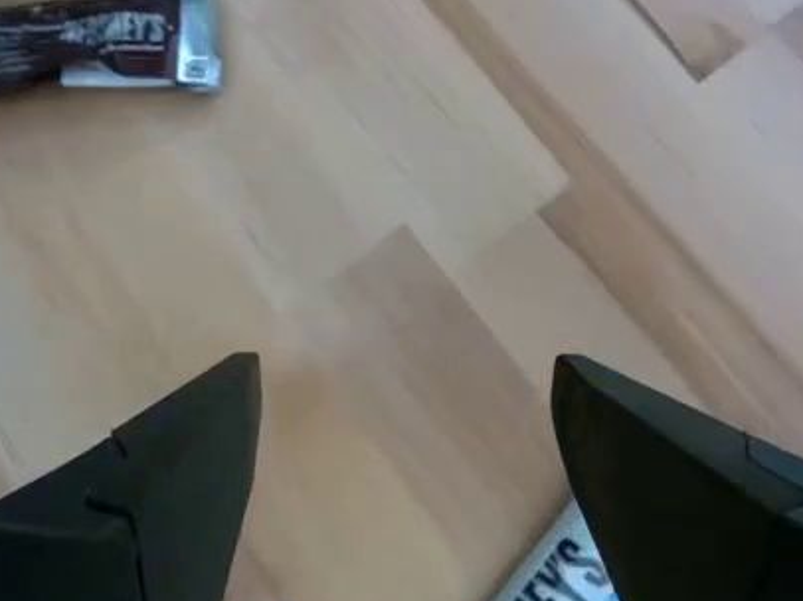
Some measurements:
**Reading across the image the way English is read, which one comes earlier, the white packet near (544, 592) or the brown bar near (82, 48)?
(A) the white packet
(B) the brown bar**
B

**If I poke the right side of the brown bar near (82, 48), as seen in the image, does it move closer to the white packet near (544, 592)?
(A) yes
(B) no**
B

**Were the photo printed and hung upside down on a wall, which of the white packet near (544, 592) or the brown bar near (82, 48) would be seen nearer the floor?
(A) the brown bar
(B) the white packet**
A

